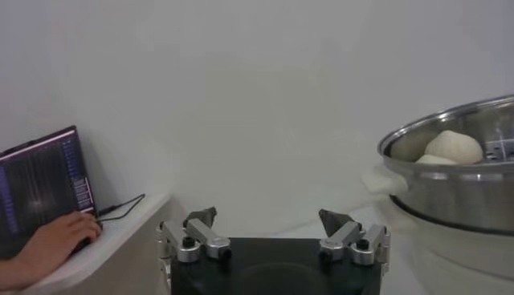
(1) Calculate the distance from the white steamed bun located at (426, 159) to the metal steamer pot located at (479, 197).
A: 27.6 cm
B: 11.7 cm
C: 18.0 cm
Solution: B: 11.7 cm
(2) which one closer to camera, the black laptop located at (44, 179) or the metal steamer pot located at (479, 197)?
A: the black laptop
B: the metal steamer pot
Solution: B: the metal steamer pot
